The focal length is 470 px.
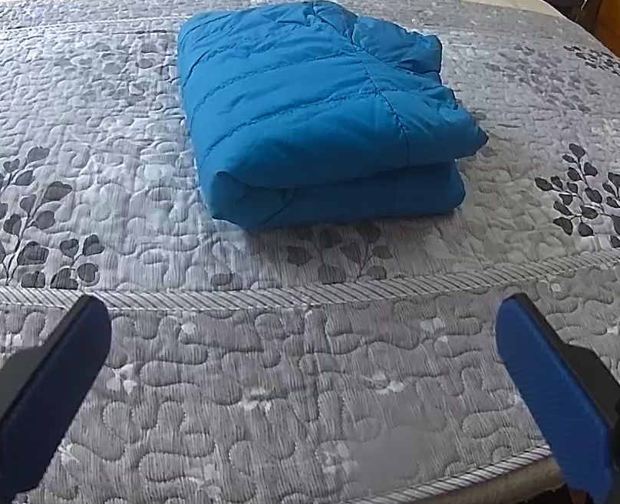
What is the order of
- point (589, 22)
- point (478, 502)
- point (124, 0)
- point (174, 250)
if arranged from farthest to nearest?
point (589, 22)
point (124, 0)
point (174, 250)
point (478, 502)

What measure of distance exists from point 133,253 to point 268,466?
0.639ft

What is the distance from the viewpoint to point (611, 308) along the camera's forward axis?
1.154ft

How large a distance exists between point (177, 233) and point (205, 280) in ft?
0.175

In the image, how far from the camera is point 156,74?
0.532 metres

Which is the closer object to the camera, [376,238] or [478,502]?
[478,502]

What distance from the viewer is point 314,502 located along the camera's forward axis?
252mm

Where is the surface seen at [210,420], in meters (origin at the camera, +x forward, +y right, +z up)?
(0.279, -0.061, -0.107)

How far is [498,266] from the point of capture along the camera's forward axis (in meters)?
0.376

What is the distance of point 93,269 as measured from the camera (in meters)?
0.341

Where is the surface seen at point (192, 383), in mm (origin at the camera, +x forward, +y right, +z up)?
(293, -75, -87)

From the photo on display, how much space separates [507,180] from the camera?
1.495 ft

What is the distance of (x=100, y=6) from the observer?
2.207ft

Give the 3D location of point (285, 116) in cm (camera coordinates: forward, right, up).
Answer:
(29.9, -1.6, 8.9)

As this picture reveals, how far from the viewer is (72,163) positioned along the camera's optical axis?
0.416 m

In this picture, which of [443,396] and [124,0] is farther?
[124,0]

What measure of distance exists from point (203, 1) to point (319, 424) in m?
0.707

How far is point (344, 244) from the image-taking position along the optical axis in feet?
1.247

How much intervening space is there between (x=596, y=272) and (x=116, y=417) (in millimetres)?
408

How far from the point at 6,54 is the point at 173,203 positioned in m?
0.451

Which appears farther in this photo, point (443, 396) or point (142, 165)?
point (142, 165)

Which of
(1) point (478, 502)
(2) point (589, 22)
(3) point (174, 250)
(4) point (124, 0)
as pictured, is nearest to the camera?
(1) point (478, 502)

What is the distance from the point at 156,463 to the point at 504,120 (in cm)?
52.3
